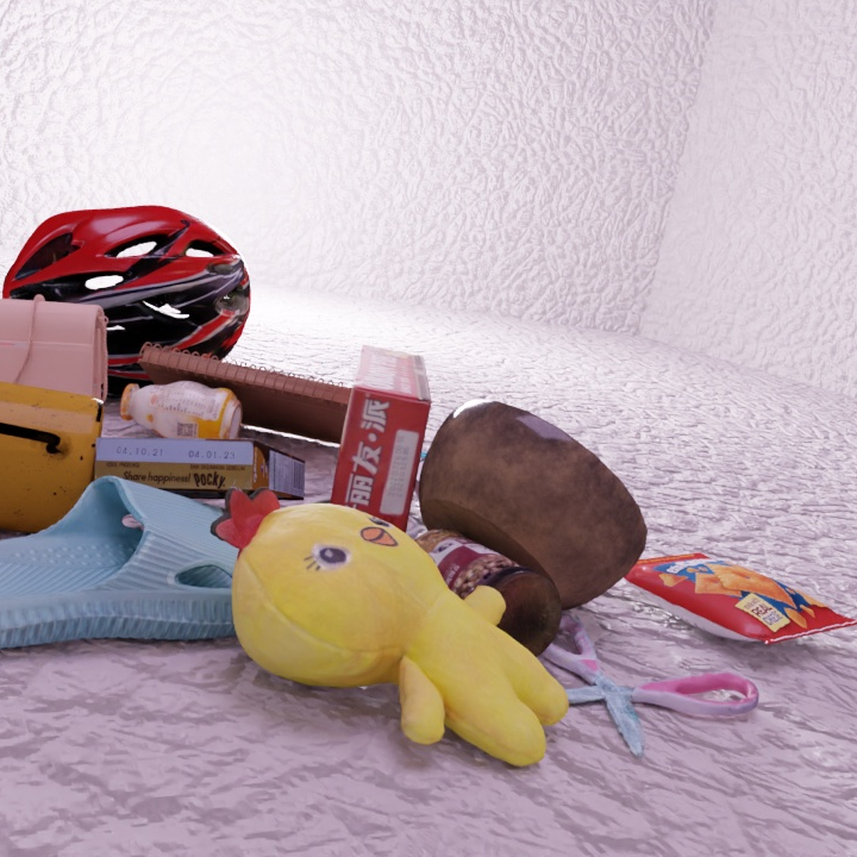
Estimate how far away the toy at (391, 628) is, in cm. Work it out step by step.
Edge pixels: (213, 531), (567, 702)
Physical span ≈ 20.7 cm
Span in the image = √((567 - 213)² + (702 - 531)²) = 393 px
Focal length ≈ 1090 px
Distance from the camera = focal length × physical span / span in the image = 1090 × 20.7 / 393 = 57.4 cm
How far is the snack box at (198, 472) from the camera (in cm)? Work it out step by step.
Edge pixels: (93, 466), (304, 470)
Physical span ≈ 14.9 cm
Span in the image = √((304 - 93)² + (470 - 466)²) = 211 px
Distance from the camera = focal length × physical span / span in the image = 1090 × 14.9 / 211 = 77.0 cm
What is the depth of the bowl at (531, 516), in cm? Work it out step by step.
Edge pixels: (431, 440), (638, 560)
Physical span ≈ 16.2 cm
Span in the image = √((638 - 431)² + (560 - 440)²) = 239 px
Distance from the camera = focal length × physical span / span in the image = 1090 × 16.2 / 239 = 73.9 cm
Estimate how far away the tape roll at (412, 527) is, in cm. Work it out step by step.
Edge pixels: (321, 498), (423, 532)
Physical span ≈ 8.4 cm
Span in the image = √((423 - 321)² + (532 - 498)²) = 108 px
Distance from the camera = focal length × physical span / span in the image = 1090 × 8.4 / 108 = 84.8 cm
